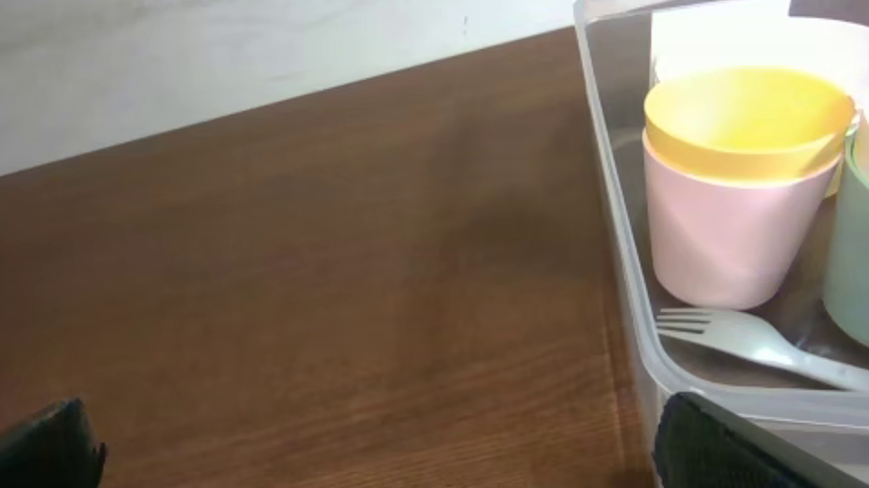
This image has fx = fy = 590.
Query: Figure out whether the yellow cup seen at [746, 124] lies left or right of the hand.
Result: Right.
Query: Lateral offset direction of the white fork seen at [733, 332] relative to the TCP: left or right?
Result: Right.
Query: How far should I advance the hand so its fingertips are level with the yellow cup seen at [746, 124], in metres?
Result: 0.189 m.
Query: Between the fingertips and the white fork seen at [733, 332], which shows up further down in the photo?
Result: The fingertips.
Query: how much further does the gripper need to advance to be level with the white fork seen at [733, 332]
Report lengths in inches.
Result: 5.8 in.
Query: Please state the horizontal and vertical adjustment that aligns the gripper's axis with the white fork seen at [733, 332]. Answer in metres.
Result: Right 0.160 m / down 0.092 m.
